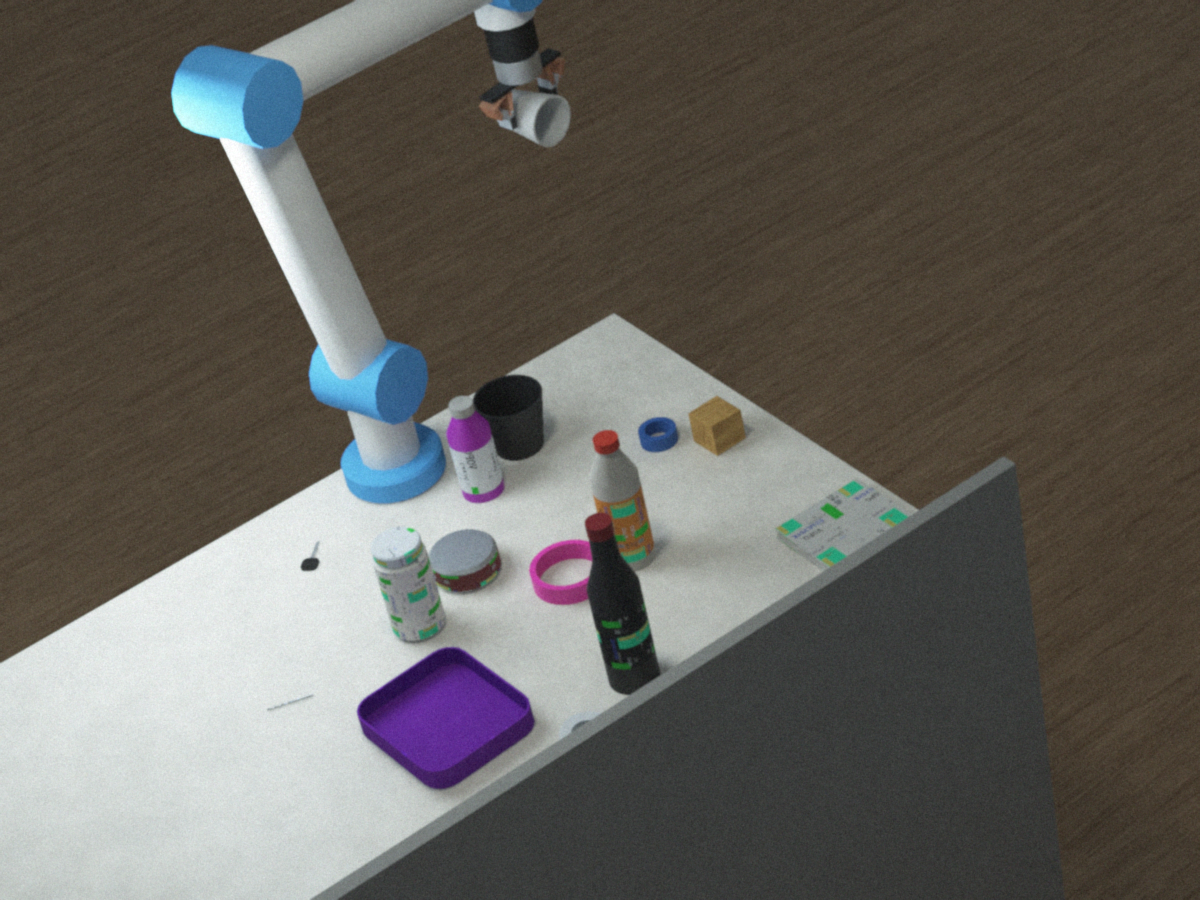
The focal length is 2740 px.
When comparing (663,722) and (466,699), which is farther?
(466,699)

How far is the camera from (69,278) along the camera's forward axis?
5497 millimetres

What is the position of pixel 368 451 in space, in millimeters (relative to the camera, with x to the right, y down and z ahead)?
(-290, 2, 3428)

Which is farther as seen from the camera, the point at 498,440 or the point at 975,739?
the point at 498,440

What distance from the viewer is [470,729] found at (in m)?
3.08

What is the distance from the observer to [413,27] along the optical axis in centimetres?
324.8

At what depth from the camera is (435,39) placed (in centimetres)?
601.1

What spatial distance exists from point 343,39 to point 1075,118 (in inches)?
96.72

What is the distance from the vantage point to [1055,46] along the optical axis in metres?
5.51

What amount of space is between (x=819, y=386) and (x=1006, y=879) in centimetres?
154.3

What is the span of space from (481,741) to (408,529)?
0.28 meters

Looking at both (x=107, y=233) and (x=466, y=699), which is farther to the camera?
(x=107, y=233)

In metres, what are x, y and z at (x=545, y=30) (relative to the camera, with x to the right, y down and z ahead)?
(-0.119, -0.913, 5.953)

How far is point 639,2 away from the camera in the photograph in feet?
19.61

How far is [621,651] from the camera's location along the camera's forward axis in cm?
304.0

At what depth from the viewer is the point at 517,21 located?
3.41 metres

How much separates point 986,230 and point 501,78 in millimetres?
1776
